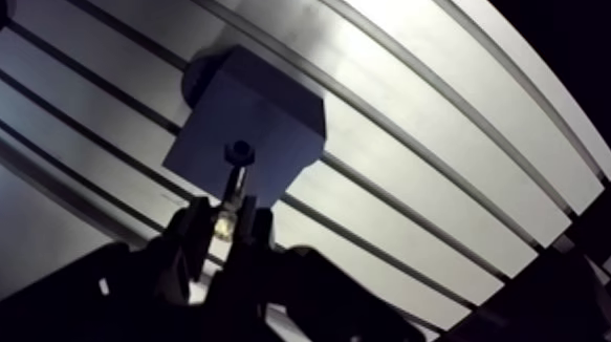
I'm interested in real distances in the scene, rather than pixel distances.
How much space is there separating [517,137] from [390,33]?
0.142m

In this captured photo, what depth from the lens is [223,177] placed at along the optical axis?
0.807 ft

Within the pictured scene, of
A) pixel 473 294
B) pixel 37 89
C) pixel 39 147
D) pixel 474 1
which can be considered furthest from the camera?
pixel 473 294

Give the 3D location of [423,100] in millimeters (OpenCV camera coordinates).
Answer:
(89, -53, 291)

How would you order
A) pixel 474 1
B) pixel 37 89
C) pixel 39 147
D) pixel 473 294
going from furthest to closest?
pixel 473 294, pixel 39 147, pixel 37 89, pixel 474 1

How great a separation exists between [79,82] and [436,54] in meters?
0.282

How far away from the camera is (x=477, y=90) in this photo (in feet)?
0.937

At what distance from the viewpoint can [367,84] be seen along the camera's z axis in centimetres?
28.7

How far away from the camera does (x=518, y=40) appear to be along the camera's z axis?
0.264 metres

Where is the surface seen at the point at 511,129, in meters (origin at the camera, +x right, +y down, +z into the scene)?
(0.171, -0.034, 0.300)

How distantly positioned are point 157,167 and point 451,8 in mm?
265

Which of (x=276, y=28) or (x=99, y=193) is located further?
(x=99, y=193)

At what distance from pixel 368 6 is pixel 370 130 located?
0.094 m

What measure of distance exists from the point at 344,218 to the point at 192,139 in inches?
6.39

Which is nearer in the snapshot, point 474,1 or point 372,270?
point 474,1

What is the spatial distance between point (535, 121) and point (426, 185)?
11.1 centimetres

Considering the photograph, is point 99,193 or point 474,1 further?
point 99,193

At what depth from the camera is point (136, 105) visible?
0.303 m

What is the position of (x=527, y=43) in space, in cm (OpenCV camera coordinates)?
(17.2, -9.8, 26.4)

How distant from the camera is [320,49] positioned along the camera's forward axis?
274 mm

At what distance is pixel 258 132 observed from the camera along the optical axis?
0.757ft

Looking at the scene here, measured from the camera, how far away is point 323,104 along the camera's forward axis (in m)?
0.286

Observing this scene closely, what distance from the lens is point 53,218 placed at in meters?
0.338
